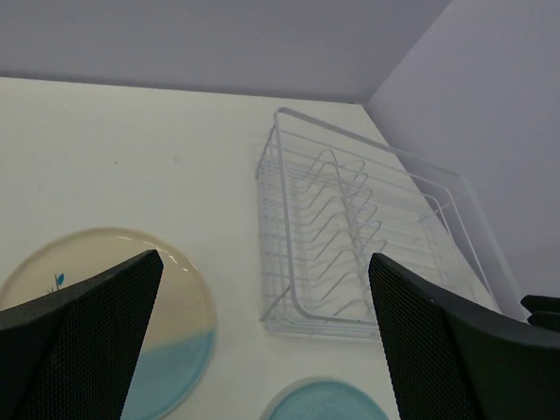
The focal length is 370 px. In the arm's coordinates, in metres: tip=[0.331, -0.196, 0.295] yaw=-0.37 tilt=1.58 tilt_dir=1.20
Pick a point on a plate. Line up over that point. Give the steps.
Plate: at (314, 408)
Where the gripper would land: (136, 403)
Gap right in the image ≈ 0.195 m
Gap up in the image ≈ 0.017 m
Image right, in the arm's axes = (cos(yaw), sin(yaw)) = (cos(-0.37), sin(-0.37)) = (0.932, -0.362)
Image up, in the arm's axes = (-sin(yaw), cos(yaw)) = (0.362, 0.932)
Move = gap right × image right + gap up × image up = 0.195 × (0.932, -0.362) + 0.017 × (0.362, 0.932) = (0.188, -0.055) m
Target = tip + move = (0.331, -0.196) + (0.188, -0.055) = (0.519, -0.251) m
Length of the move = √(0.188² + (-0.055)²) = 0.196 m
Lined up to begin with (within 0.02 m)? 0.196 ≥ 0.02, so no
